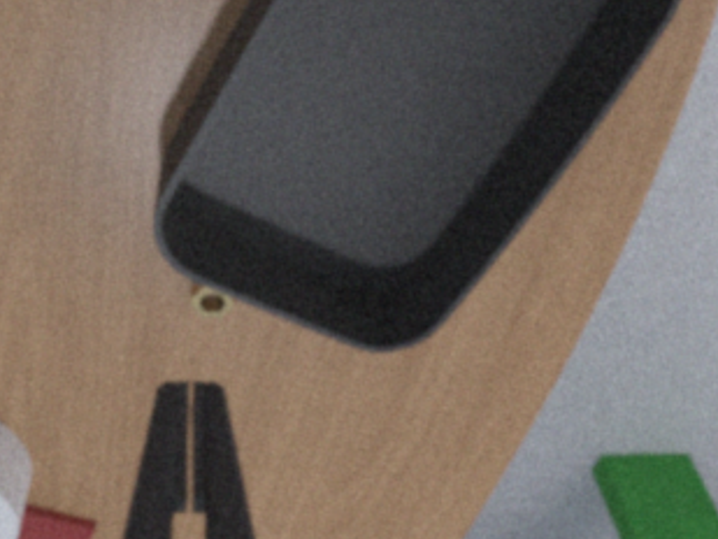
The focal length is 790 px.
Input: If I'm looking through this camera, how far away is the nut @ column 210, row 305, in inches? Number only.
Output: 15.7
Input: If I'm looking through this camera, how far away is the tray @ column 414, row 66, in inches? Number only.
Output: 13.4
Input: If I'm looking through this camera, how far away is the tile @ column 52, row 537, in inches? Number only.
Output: 19.6
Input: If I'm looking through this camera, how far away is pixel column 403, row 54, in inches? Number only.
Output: 13.3
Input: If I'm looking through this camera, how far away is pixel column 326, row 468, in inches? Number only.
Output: 19.4
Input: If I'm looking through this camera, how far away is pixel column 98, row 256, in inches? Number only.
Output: 14.8
